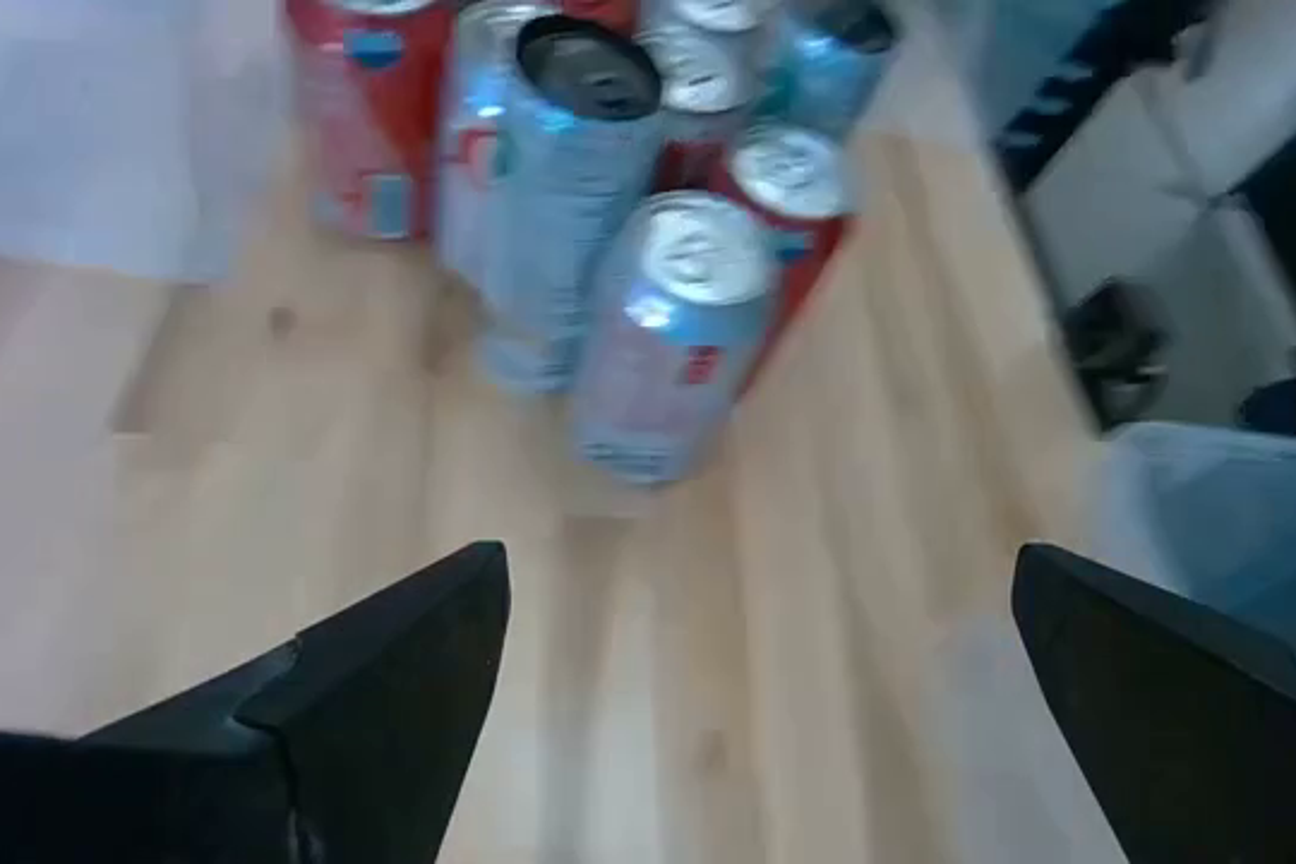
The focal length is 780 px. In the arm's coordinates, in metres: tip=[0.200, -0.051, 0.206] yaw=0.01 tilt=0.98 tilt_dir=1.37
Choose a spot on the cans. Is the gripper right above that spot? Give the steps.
Cans: at (639, 265)
Spot straight below the gripper: (548, 811)
Gap right in the picture ≈ -0.003 m
Gap up in the picture ≈ 0.153 m
Picture right, in the arm's axes = (cos(yaw), sin(yaw)) = (cos(0.01), sin(0.01)) = (1.000, 0.010)
Picture up, in the arm's axes = (-sin(yaw), cos(yaw)) = (-0.010, 1.000)
Move = gap right · picture right + gap up · picture up = -0.003 · (1.000, 0.010) + 0.153 · (-0.010, 1.000) = (-0.005, 0.153) m
Target = tip + move = (0.200, -0.051) + (-0.005, 0.153) = (0.195, 0.102) m
Distance to move = √((-0.005)² + 0.153²) = 0.153 m
Lined up (within 0.02 m)? 0.153 ≥ 0.02, so no
